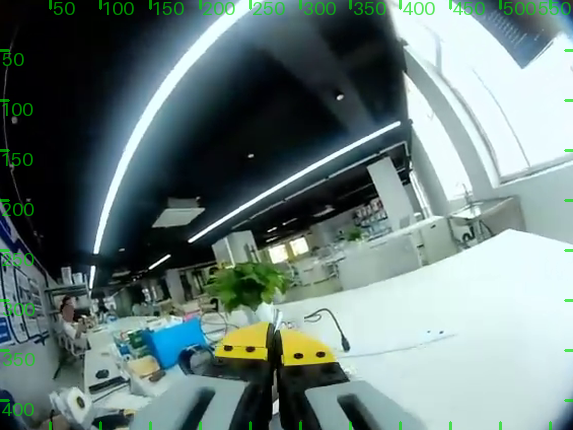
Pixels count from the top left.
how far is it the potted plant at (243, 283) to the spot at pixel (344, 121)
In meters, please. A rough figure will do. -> 3.1 meters.
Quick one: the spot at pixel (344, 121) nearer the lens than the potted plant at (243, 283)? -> No.
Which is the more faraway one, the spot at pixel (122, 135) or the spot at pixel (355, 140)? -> The spot at pixel (355, 140).
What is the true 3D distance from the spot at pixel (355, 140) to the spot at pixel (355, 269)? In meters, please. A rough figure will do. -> 3.2 meters.
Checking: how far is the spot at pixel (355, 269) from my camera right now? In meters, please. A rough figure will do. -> 1.1 meters.
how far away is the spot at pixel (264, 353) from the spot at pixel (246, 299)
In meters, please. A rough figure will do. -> 0.9 meters.
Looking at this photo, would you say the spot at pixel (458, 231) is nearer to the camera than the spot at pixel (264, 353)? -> No.
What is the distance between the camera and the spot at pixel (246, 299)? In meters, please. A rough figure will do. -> 0.9 meters.
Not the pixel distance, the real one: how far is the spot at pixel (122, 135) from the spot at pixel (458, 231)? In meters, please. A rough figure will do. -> 4.0 meters.
